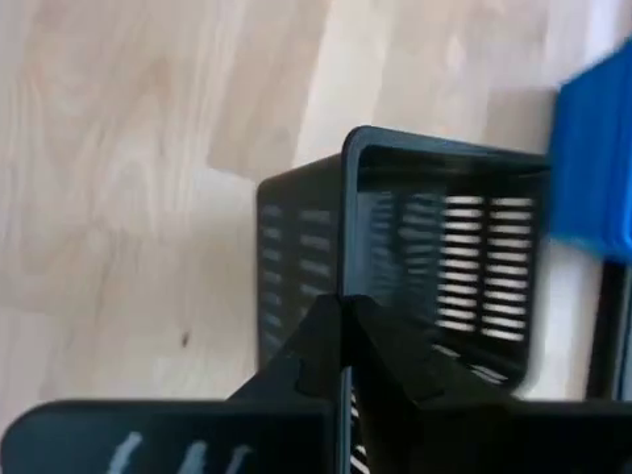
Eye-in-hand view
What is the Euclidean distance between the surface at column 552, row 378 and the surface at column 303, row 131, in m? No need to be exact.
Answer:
Around 0.28 m
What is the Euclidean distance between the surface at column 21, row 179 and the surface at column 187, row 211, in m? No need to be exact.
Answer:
Around 0.07 m
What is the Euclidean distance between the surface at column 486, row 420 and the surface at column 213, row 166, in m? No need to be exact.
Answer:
Around 0.21 m
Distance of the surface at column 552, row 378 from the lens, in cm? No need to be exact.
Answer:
Around 34 cm
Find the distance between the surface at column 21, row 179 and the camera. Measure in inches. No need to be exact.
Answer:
Around 7 in
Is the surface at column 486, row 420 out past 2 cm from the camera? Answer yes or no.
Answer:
Yes
